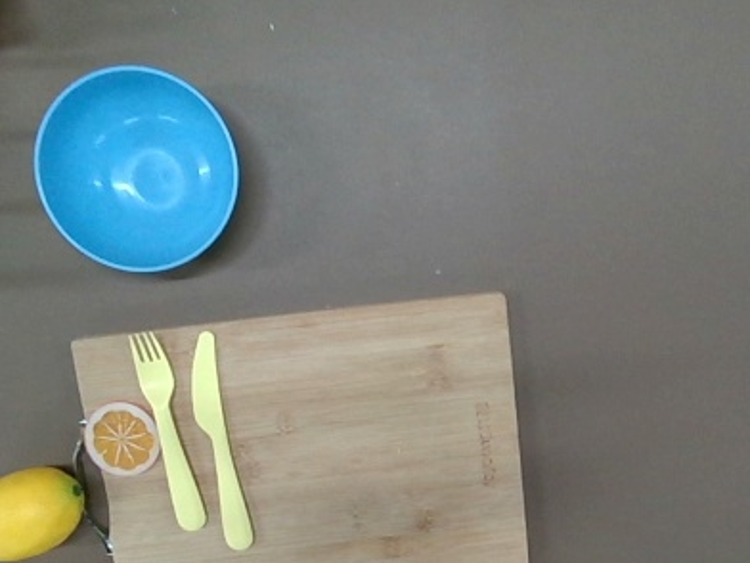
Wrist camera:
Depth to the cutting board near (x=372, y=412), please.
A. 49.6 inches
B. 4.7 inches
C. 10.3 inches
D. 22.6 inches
D.
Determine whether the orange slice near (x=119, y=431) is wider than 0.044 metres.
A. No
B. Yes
B.
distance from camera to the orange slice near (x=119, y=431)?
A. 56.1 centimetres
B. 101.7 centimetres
A.
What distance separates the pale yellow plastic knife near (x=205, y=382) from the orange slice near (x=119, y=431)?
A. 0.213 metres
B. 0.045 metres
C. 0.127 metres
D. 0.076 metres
D.
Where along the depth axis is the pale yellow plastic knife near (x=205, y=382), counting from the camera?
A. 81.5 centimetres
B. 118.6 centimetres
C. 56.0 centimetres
C.
